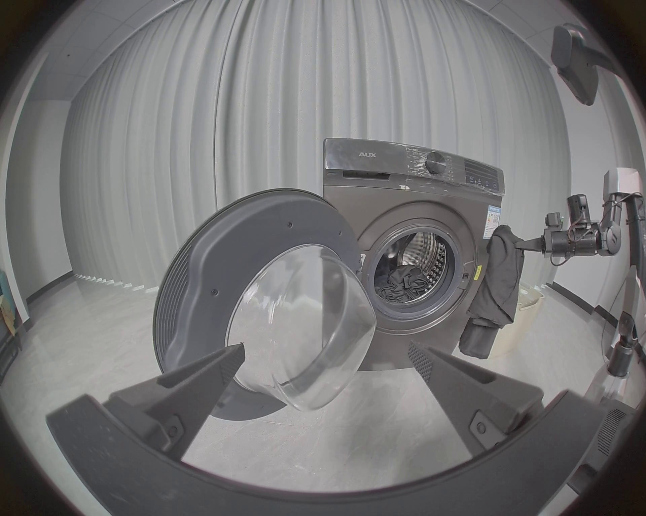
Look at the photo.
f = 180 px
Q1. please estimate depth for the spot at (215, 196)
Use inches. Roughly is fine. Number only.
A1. 35

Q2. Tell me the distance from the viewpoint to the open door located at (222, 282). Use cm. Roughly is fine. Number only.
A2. 18

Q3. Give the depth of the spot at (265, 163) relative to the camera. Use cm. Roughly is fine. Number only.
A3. 90

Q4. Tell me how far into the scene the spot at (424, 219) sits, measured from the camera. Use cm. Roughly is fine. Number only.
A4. 46

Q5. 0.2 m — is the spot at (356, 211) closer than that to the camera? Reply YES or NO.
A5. NO.

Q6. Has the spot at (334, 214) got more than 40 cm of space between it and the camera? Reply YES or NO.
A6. NO.

